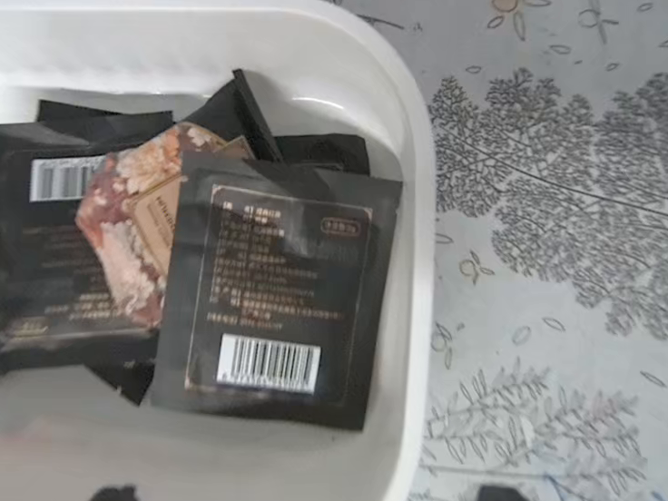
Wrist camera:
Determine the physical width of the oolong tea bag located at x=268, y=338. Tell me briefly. Roughly 0.077 m.
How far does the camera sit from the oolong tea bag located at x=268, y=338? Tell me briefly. 0.217 m, roughly.
